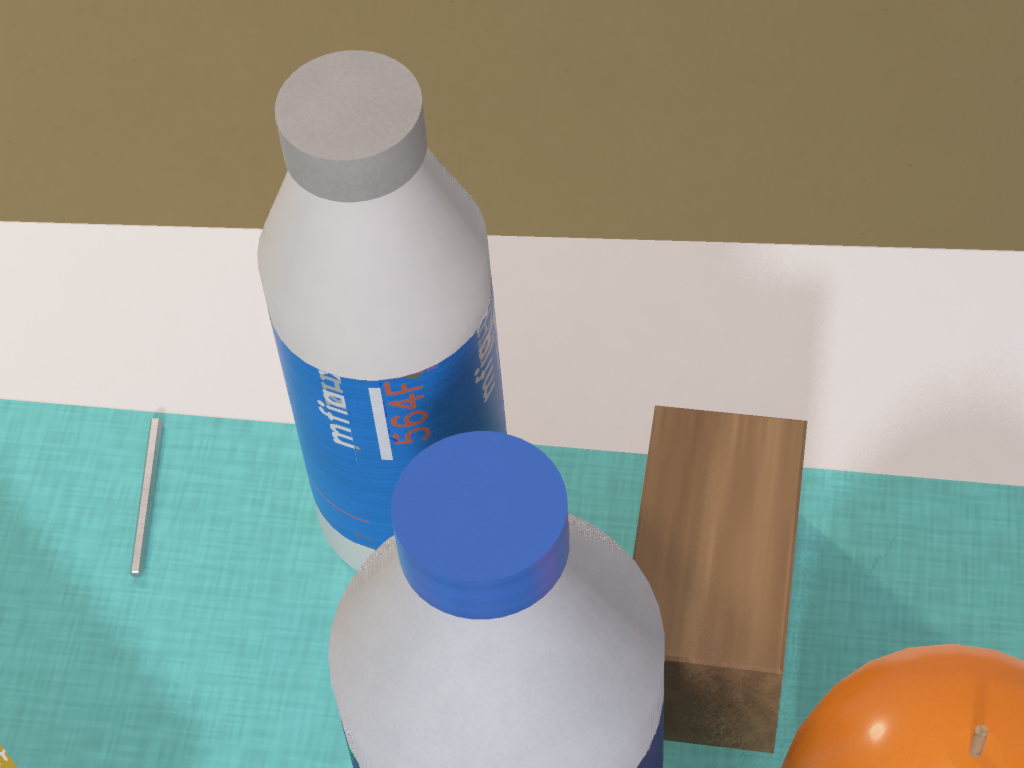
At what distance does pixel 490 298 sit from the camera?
480 mm

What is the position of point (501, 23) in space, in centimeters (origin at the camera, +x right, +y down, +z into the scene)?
(-0.8, -27.7, 164.0)

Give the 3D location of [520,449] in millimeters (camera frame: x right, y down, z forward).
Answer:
(1, 11, 368)

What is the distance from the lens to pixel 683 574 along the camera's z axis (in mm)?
491

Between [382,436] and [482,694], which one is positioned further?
[382,436]

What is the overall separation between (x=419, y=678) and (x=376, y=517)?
0.464 ft

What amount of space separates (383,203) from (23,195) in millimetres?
1177

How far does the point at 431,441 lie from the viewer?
49.2 cm

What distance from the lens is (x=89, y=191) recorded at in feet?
5.130

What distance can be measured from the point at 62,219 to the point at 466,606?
124.1 centimetres

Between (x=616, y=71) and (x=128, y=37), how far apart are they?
379 mm

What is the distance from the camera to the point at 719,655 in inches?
18.83

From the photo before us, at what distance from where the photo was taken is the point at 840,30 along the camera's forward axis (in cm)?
161.7

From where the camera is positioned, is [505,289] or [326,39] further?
[326,39]

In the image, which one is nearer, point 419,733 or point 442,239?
point 419,733

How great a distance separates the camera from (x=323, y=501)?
0.528 metres

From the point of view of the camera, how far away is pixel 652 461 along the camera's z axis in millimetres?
509
